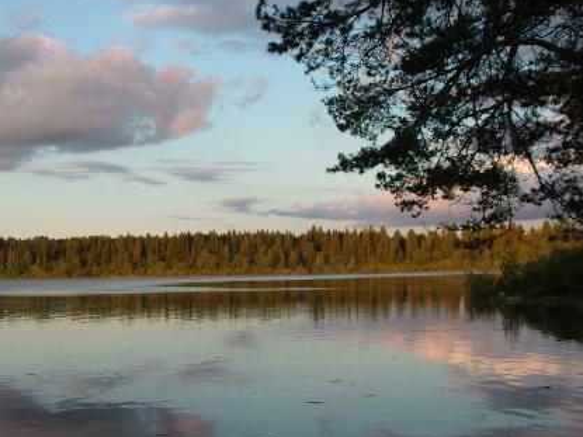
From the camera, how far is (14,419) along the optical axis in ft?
58.0

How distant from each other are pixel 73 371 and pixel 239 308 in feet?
99.5

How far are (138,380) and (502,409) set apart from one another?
10.0m

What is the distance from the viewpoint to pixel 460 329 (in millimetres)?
37249

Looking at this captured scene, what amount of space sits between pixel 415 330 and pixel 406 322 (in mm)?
4798

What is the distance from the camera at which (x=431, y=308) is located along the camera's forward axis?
173ft

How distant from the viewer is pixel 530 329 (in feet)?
120

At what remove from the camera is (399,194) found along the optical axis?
1792 cm

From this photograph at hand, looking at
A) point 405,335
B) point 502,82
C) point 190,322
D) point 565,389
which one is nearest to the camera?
point 502,82

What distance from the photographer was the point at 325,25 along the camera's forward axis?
1651 centimetres

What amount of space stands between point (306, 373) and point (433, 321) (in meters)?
19.3

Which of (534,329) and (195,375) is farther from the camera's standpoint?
(534,329)

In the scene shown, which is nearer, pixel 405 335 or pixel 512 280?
pixel 405 335

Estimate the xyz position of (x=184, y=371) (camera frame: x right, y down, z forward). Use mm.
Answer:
(-3164, 4532, 24838)

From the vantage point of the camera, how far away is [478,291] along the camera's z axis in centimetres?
6350

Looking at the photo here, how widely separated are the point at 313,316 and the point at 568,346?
17.9 metres

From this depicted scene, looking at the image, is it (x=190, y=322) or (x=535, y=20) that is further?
(x=190, y=322)

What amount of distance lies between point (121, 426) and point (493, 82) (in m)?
9.99

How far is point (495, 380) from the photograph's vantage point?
73.7 feet

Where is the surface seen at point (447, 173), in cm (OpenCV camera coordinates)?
(313, -91, 1713)

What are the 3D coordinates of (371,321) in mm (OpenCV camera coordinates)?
(3980, 5117, 42439)

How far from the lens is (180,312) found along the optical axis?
51908mm

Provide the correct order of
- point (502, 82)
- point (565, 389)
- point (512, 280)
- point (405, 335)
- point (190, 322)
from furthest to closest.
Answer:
1. point (512, 280)
2. point (190, 322)
3. point (405, 335)
4. point (565, 389)
5. point (502, 82)
